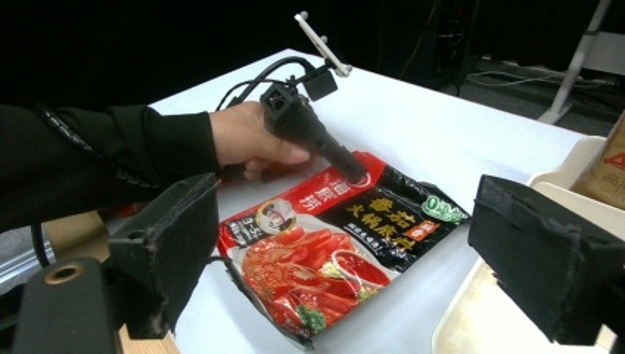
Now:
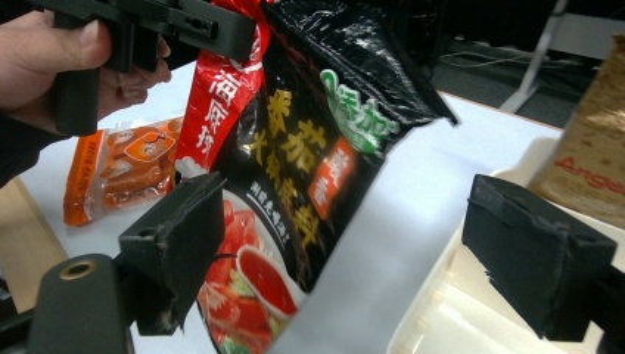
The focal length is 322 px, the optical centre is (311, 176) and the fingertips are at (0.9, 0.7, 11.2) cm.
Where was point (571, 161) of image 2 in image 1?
[622, 157]
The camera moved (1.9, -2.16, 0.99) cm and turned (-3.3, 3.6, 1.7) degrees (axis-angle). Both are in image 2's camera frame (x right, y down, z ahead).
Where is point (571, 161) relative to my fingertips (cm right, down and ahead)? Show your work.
Match in image 1: (622, 157)
Lens distortion: small
Without the rotation = (622, 157) rotated by (3.3, -3.6, -1.7) degrees = (586, 131)
Shift in y = 131 - 161 = -30 px
Pixels from centre = 131 - 176 = -45 px
Depth = (focal length * move down - pixels from centre * move ahead) / shift = (322 * (-2.16) - (-45) * 0.99) / (-30) = (-695.52 - (-44.55)) / (-30) = -650.97 / (-30) = 21.7 cm
Right of the camera ~ 17.7 cm
Down from the camera ~ -1.0 cm
Offset = (right, down, depth) - fingertips = (17.7, -1.0, 21.7) - (0.9, 0.7, 11.2) = (16.8, -1.7, 10.5) cm
Would closing now pinch that exact spot? no
